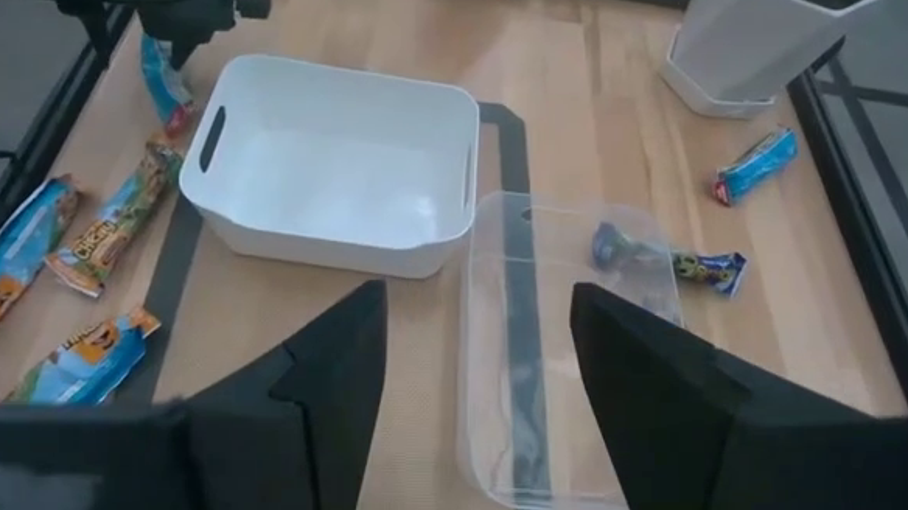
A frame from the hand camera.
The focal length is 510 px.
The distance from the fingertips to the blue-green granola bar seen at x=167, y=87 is 424 millimeters.
